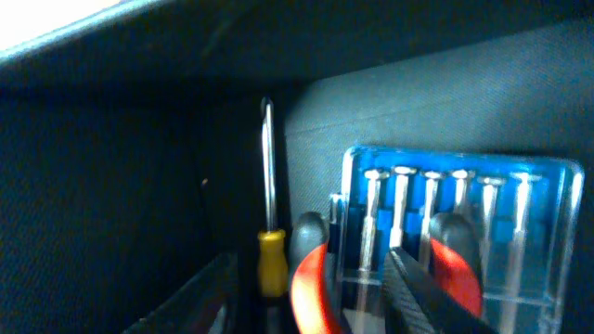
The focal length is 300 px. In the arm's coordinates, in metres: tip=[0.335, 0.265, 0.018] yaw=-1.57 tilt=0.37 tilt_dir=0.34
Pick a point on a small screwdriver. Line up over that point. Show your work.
Small screwdriver: pixel (273, 270)
Going straight down, the gripper lands at: (293, 276)
Gap right in the picture ~ -0.011 m
Gap up in the picture ~ -0.007 m
Picture right, in the arm's axes = (cos(yaw), sin(yaw)) = (cos(-1.57), sin(-1.57)) = (0.001, -1.000)
Picture up, in the arm's axes = (-sin(yaw), cos(yaw)) = (1.000, 0.001)
Move = gap right * picture right + gap up * picture up = -0.011 * (0.001, -1.000) + (-0.007) * (1.000, 0.001) = (-0.007, 0.011) m
Goal = tip + move = (0.335, 0.265) + (-0.007, 0.011) = (0.328, 0.276) m
Length of the move = sqrt((-0.007)**2 + 0.011**2) = 0.013 m
Lined up before moving (within 0.02 m)? 0.013 < 0.02, so yes
